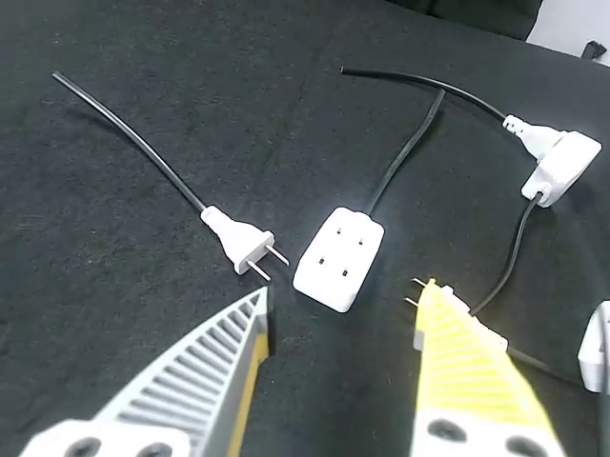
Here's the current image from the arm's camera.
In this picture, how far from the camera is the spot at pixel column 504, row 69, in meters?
The camera is 0.344 meters from the spot at pixel column 504, row 69.
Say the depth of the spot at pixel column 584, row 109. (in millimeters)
329 millimeters or so.
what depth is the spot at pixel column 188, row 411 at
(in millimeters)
Roughly 80 millimeters from the viewpoint.
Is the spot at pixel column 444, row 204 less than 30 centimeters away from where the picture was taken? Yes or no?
Yes
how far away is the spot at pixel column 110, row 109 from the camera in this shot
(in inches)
10.3 inches from the camera.
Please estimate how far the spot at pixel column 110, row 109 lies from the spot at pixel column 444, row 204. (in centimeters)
roughly 20.8 centimeters
